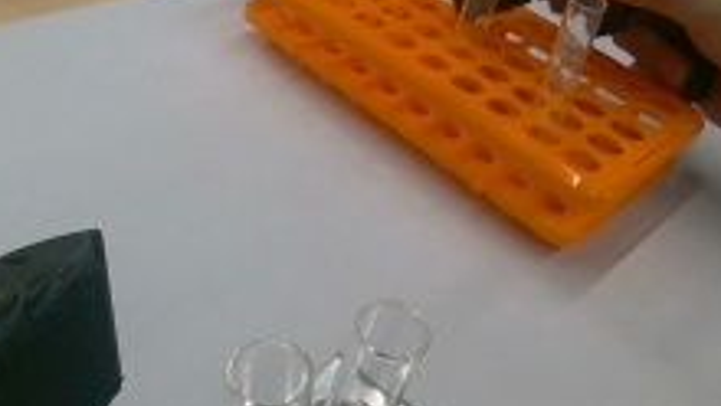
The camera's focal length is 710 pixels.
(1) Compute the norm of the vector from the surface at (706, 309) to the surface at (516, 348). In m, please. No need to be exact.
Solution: 0.11 meters
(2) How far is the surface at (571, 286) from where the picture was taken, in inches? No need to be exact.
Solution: 13 inches
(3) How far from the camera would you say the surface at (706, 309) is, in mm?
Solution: 327 millimeters
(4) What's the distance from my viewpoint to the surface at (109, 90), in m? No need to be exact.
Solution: 0.37 meters
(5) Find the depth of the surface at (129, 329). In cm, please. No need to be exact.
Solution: 26 centimeters
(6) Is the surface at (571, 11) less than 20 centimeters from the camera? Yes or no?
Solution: no
